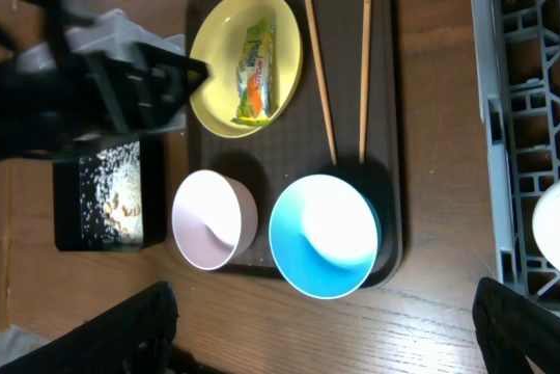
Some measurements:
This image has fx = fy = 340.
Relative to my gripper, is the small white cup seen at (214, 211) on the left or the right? Left.
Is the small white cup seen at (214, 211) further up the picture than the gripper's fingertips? Yes.
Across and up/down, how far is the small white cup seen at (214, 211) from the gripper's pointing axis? Left: 14.2cm, down: 14.7cm.
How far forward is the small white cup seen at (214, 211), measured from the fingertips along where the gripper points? About 32.2cm.
